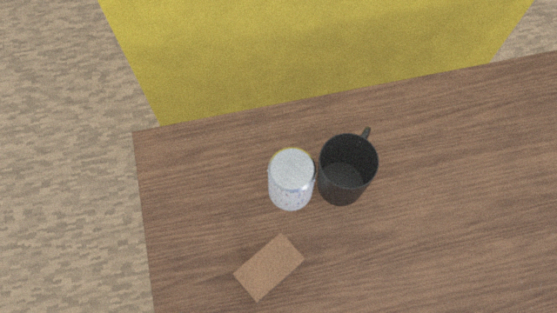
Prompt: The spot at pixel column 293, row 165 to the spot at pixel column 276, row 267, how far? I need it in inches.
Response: 6.3 in

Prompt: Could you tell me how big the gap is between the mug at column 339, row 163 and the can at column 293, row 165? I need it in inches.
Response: 0.2 in

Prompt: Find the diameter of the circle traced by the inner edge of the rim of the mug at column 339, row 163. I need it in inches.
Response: 3.5 in

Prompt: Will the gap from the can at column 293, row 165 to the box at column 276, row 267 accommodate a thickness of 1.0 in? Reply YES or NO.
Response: YES

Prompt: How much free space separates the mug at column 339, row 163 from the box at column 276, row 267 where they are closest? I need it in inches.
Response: 3.8 in

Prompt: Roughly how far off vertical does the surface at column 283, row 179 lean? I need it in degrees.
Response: 90°

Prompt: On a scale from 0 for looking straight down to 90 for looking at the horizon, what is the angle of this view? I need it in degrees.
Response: 21°

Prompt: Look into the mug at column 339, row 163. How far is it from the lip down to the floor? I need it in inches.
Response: 4.3 in

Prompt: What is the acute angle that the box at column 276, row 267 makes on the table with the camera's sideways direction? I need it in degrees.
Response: 41°

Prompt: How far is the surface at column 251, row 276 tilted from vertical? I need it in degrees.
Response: 90°

